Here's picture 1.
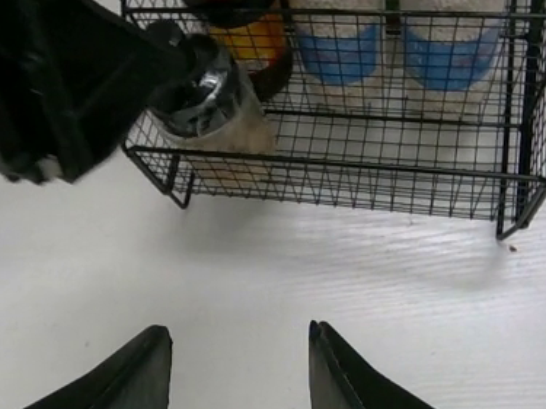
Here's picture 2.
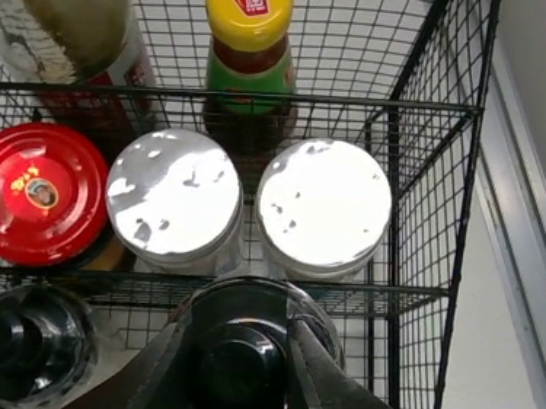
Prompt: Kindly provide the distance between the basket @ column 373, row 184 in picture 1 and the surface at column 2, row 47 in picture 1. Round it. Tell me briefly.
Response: Just about 0.31 m.

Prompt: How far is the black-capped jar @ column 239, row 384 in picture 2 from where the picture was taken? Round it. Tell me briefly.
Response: Looks like 0.14 m.

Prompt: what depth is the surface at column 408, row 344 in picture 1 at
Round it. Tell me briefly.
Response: Roughly 0.40 m.

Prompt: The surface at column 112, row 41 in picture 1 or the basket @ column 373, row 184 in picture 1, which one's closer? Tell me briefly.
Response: The surface at column 112, row 41 in picture 1, I think.

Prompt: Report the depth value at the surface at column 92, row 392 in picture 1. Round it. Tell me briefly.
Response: 0.09 m from the camera.

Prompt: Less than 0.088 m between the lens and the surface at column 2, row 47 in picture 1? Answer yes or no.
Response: No.

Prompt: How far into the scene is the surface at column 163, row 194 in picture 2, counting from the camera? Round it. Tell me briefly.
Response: Roughly 0.24 m from the viewpoint.

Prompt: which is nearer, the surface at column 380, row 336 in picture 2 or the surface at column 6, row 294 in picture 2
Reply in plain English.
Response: The surface at column 6, row 294 in picture 2, by the look of it.

